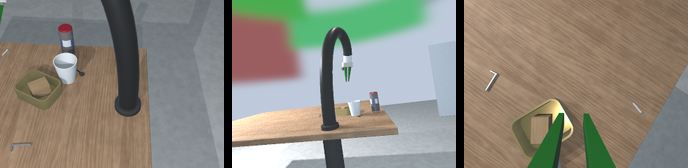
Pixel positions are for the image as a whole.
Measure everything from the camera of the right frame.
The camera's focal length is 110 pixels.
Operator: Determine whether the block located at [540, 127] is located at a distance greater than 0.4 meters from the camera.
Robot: no
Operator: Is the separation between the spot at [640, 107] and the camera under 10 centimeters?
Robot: no
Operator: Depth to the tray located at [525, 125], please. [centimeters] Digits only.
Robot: 31
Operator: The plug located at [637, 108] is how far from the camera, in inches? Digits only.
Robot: 13
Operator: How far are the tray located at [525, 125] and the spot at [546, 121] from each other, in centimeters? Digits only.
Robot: 9
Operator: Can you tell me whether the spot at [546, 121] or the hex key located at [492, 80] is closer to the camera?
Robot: spot at [546, 121]
